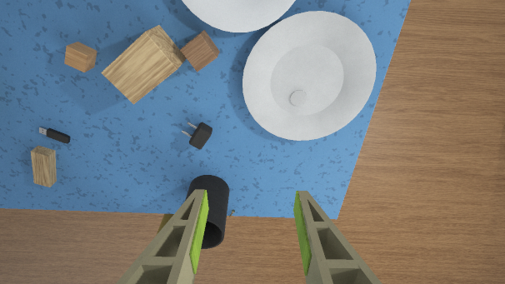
Question: Determine the left-right offset of the block at [144, 64] from the fingertips. In millimetres, please.
Answer: left by 133mm

Question: In which lateral direction, left or right, does the plug at [55, 135] sit relative to the gripper?
Answer: left

Question: To center the gripper on the block at [200, 51], go left or right?
Answer: left

Question: What's the lateral misalignment of the cube at [80, 57] relative to the jaws (millimetres)?
Answer: left by 228mm

Question: Relative to where the hand is now, is the mug left or right?
Answer: left

